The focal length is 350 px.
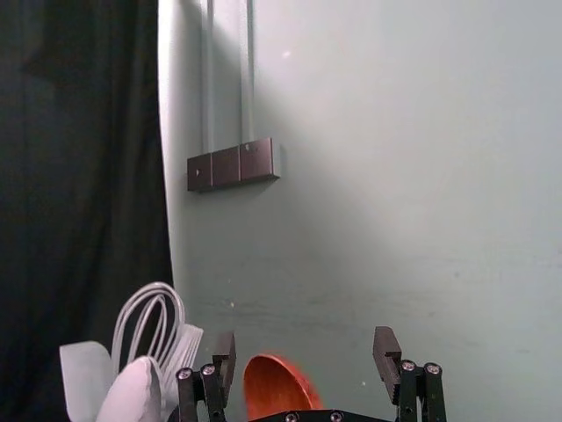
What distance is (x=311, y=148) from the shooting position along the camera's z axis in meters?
0.774

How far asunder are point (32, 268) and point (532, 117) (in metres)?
0.988

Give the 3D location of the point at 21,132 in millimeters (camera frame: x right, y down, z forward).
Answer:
(-550, -169, 728)

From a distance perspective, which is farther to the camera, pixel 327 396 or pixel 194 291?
pixel 194 291

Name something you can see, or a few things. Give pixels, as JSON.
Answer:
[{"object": "spoon", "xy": [276, 387]}]

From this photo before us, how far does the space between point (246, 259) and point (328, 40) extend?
540 mm

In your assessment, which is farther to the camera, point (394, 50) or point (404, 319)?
point (394, 50)

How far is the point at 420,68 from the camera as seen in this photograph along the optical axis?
2.178ft

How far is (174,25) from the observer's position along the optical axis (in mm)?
1003

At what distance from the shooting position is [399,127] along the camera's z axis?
67.7 centimetres

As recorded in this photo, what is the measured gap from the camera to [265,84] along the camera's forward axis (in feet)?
2.790

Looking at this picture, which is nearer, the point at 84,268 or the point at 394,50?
the point at 394,50

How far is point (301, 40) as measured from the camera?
2.641 ft

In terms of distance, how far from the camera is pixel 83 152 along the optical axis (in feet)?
2.700

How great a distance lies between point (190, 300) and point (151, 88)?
1.953 ft

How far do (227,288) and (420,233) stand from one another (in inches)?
18.78

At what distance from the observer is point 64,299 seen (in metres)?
0.763

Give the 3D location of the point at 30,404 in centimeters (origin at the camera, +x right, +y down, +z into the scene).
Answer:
(-51.4, 39.7, 70.6)
